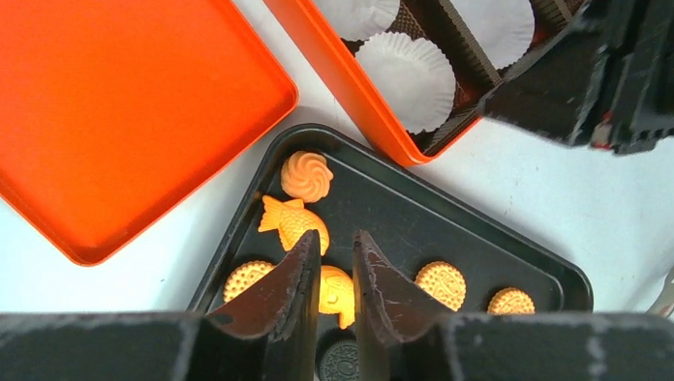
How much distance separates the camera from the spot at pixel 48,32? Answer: Roughly 28.9 cm from the viewpoint.
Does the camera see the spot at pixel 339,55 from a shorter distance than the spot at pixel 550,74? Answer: Nope
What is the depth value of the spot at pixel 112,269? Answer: 29.5 cm, roughly.
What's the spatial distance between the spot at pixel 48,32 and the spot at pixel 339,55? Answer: My estimate is 20.3 cm.
